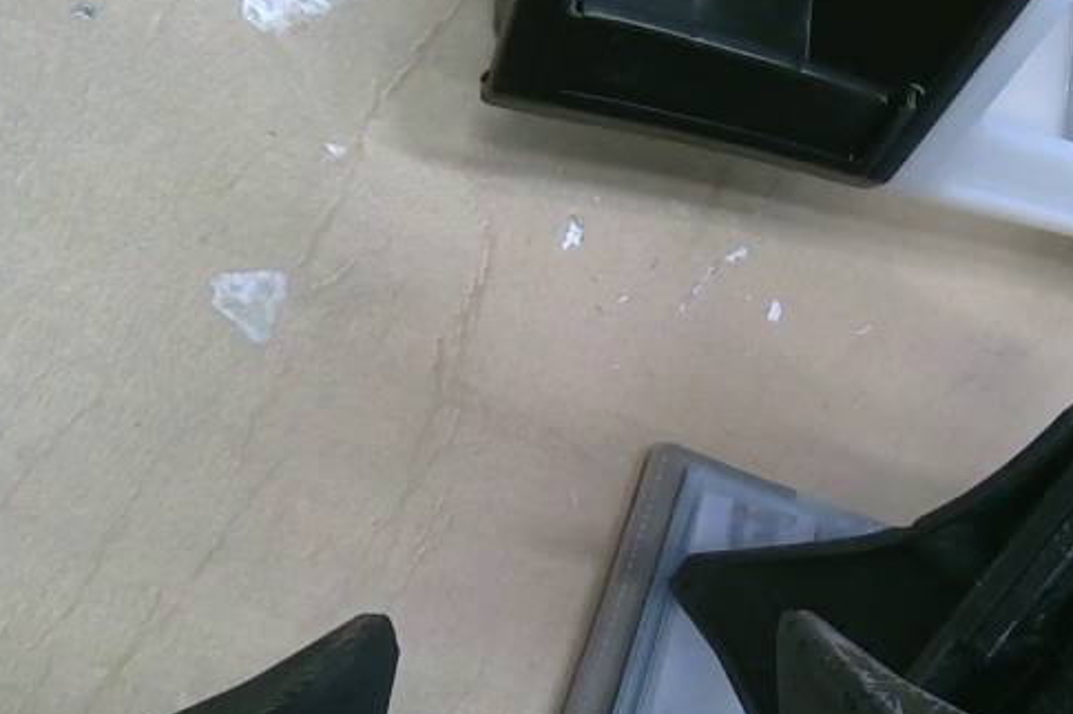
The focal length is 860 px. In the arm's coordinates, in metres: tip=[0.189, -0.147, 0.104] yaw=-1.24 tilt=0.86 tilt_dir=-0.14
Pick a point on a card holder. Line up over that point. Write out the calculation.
Card holder: pixel (631, 613)
Going straight down, the gripper lands at: (434, 551)
Offset right in the image ~ 0.056 m
Offset up in the image ~ -0.021 m
Image right, in the arm's axes = (cos(yaw), sin(yaw)) = (cos(-1.24), sin(-1.24)) = (0.325, -0.946)
Image up, in the arm's axes = (-sin(yaw), cos(yaw)) = (0.946, 0.325)
Move = offset right * image right + offset up * image up = 0.056 * (0.325, -0.946) + (-0.021) * (0.946, 0.325) = (-0.002, -0.060) m
Goal = tip + move = (0.189, -0.147) + (-0.002, -0.060) = (0.187, -0.207) m
Distance to move = sqrt((-0.002)**2 + (-0.060)**2) = 0.060 m
Lined up already (within 0.02 m)? 0.060 >= 0.02, so no
